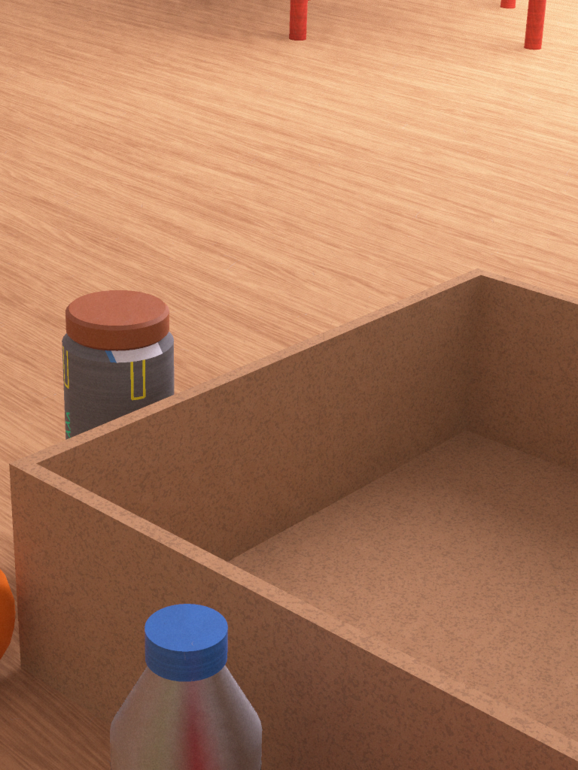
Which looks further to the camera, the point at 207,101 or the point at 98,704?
the point at 207,101

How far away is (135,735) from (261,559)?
327mm

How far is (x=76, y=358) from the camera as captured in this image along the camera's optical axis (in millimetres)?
778

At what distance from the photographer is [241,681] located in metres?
0.614

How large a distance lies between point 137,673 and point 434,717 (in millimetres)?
179

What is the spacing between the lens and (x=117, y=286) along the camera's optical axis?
1.244m

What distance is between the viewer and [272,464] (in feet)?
2.739

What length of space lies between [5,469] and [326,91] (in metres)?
1.148

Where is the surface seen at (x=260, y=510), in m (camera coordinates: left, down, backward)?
(0.017, 0.075, -0.839)

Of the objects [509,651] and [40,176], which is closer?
[509,651]

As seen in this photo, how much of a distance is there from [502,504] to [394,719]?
364mm

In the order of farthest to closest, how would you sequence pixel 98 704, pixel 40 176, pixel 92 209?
pixel 40 176 → pixel 92 209 → pixel 98 704

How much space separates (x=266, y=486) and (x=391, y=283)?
1.549ft

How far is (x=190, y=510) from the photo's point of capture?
0.789 metres

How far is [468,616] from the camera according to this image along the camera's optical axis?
786 mm

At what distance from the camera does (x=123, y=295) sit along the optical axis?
809mm

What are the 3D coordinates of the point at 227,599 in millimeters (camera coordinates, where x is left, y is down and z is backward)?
(26, 92, -603)

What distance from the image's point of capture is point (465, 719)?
0.529 m

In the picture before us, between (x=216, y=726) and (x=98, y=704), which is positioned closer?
(x=216, y=726)

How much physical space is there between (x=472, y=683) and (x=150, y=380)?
9.41 inches

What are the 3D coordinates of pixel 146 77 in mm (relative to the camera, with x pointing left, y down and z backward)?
(202, -435, -1995)

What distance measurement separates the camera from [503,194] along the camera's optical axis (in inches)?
60.41

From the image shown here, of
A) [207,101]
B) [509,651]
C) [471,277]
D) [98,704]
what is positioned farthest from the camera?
[207,101]
